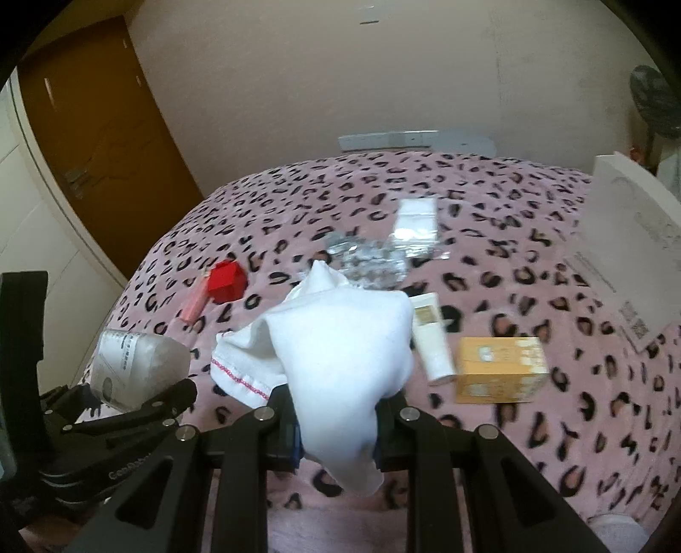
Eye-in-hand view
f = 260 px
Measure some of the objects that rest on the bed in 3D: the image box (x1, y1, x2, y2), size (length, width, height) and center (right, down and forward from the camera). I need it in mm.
yellow box: [455, 337, 549, 403], [86, 51, 48], [142, 84, 195] mm

